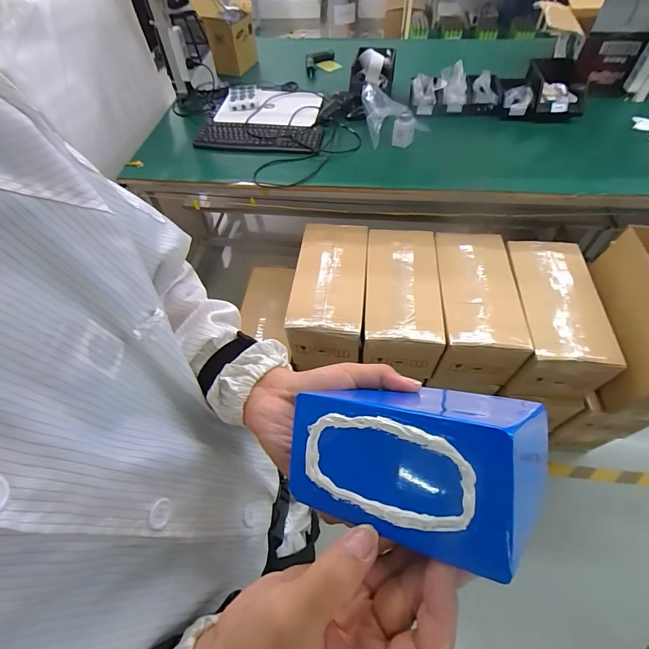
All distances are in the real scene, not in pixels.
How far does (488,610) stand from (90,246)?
1.597m

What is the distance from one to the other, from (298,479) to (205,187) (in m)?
1.110

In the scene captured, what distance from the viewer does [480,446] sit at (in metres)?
0.191

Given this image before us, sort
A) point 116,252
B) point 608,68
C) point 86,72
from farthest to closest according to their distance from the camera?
point 608,68 → point 86,72 → point 116,252

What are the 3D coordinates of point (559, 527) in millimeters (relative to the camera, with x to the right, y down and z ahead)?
(804, 687, 1304)

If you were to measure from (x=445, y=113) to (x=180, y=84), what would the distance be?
41.73 inches

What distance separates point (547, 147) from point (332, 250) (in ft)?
2.927

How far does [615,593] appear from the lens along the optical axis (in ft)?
3.766

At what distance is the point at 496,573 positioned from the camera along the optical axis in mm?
186

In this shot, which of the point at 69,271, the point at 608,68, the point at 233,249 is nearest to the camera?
the point at 69,271

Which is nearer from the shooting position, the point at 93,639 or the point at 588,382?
the point at 93,639

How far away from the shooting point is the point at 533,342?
91.1 centimetres

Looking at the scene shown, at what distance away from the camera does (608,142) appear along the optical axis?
1174 mm

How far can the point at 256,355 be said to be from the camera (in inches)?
13.03

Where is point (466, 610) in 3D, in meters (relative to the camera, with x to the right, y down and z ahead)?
(0.477, 0.953, 1.301)

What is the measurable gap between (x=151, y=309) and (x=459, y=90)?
1413 mm

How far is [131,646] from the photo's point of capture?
0.818 feet

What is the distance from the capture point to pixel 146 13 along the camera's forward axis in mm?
1243

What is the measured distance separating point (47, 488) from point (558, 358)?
97.6 cm

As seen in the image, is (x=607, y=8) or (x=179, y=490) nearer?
(x=179, y=490)

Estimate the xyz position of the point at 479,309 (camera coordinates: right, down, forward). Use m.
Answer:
(0.395, -0.043, 0.933)

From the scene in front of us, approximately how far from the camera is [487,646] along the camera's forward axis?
3.961 feet
